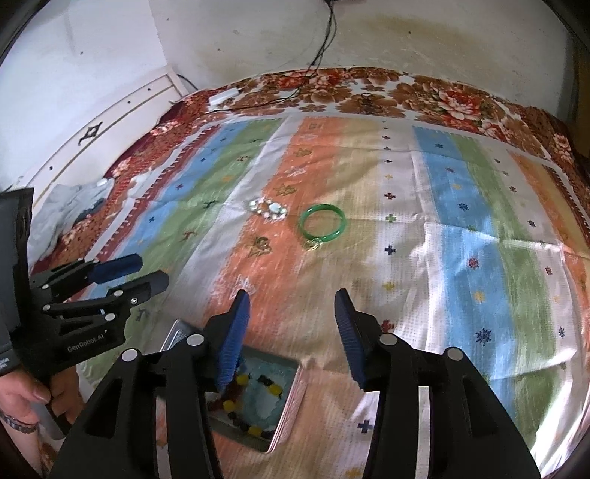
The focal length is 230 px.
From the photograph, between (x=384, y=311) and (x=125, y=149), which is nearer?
(x=384, y=311)

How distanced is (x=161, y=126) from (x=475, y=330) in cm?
118.1

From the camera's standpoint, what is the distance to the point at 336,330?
0.246 m

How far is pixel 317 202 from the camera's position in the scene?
38.3 cm

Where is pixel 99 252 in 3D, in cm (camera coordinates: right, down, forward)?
(-45.2, 3.0, 38.9)

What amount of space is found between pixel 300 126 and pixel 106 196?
63.9 cm

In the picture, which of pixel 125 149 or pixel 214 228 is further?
pixel 125 149

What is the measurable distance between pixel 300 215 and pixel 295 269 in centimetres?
10.3

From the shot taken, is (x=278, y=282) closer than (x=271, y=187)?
Yes

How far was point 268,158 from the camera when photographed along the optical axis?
0.500 m

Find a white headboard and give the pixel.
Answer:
(109, 123)

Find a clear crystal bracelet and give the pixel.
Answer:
[268,208]

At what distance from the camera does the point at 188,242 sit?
1.196ft

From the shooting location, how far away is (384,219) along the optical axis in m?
0.332

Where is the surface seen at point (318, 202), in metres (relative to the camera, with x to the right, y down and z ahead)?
(0.039, -0.063, 0.383)

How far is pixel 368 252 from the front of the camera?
30.4cm

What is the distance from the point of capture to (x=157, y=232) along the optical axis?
15.72 inches

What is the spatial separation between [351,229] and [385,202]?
8.3 centimetres

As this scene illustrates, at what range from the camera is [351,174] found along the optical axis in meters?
0.418

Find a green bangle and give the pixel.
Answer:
(321, 223)
